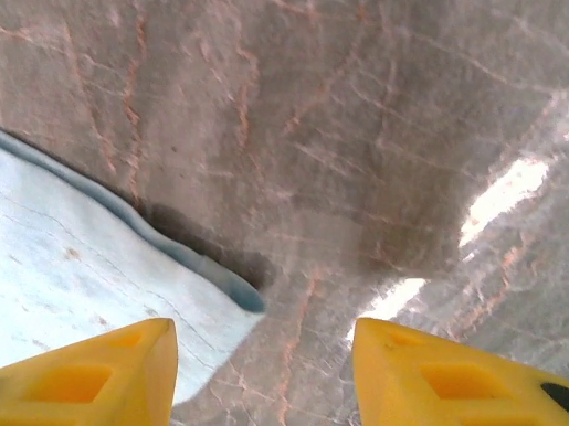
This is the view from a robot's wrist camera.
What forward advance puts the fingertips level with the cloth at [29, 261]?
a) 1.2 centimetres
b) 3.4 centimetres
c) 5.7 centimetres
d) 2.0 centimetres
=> b
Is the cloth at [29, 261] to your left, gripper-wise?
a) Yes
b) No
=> a
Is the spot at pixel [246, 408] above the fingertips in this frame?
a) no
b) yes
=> a
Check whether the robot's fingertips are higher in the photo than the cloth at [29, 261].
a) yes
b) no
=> b
